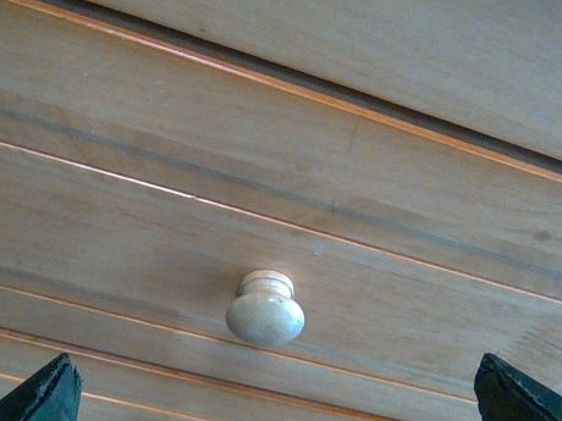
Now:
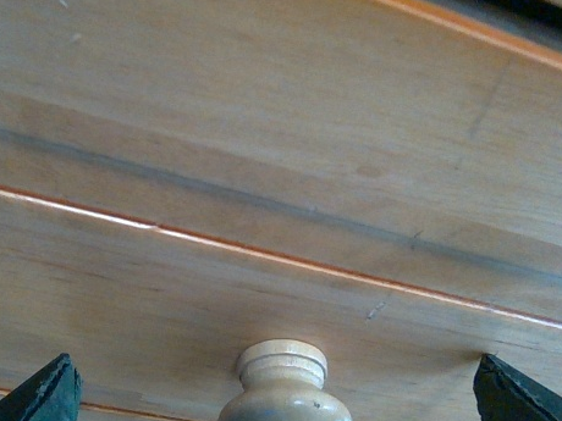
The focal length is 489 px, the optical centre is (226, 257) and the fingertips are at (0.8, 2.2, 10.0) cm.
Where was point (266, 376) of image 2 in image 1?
[254, 288]
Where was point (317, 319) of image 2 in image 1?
[285, 256]
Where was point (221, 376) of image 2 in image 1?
[229, 297]
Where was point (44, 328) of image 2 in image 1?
[125, 259]
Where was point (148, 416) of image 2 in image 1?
[182, 331]
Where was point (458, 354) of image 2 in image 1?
[373, 283]
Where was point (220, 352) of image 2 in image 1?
[229, 278]
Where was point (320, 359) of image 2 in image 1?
[288, 283]
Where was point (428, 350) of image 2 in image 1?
[354, 280]
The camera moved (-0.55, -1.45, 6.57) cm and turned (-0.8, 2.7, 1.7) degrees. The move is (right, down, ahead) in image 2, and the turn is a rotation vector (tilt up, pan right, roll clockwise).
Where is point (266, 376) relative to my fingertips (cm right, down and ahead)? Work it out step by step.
In image 1: (254, 288)
Lens distortion: small
With the camera's turn undone = (254, 288) rotated by (0.8, -2.7, -1.7) degrees = (232, 281)
Shift in y = 281 − 376 = -95 px
Pixels from centre = 281 − 257 = 24 px
Depth = (focal length × move down − pixels from centre × move ahead) / shift = (489 × (-1.45) − 24 × 6.57) / (-95) = (-709.05 − 157.68) / (-95) = -866.73 / (-95) = 9.1 cm
Right of the camera = (x − centre x) × depth / focal length = (266 − 226) × 9.1 / 489 = 0.7 cm
Down from the camera = (y − centre y) × depth / focal length = (376 − 257) × 9.1 / 489 = 2.2 cm
From the fingertips = (right, down, depth) − fingertips = (0.7, 2.2, 9.1) − (0.8, 2.2, 10.0) = (-0.1, 0.0, -0.9) cm
Between the fingers? yes
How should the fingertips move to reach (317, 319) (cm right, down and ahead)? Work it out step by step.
In image 1: (285, 256)
Lens distortion: small
With the camera's turn undone = (285, 256) rotated by (0.8, -2.7, -1.7) degrees = (262, 248)
Shift in y = 248 − 319 = -71 px
Pixels from centre = 248 − 257 = -9 px
Depth = (focal length × move down − pixels from centre × move ahead) / shift = (489 × (-1.45) − (-9) × 6.57) / (-71) = (-709.05 − (-59.13)) / (-71) = -649.92 / (-71) = 9.2 cm
Right of the camera = (x − centre x) × depth / focal length = (317 − 226) × 9.2 / 489 = 1.7 cm
Down from the camera = (y − centre y) × depth / focal length = (319 − 257) × 9.2 / 489 = 1.2 cm
From the fingertips = (right, down, depth) − fingertips = (1.7, 1.2, 9.2) − (0.8, 2.2, 10.0) = (0.9, -1.0, -0.8) cm
Between the fingers? maybe
